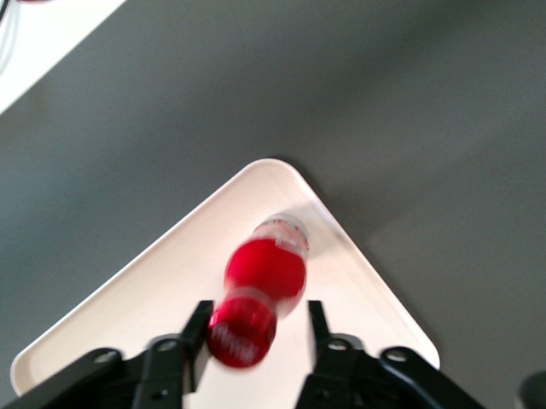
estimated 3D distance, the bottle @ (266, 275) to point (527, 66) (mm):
288
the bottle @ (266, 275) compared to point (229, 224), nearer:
bottle @ (266, 275)
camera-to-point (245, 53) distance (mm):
293
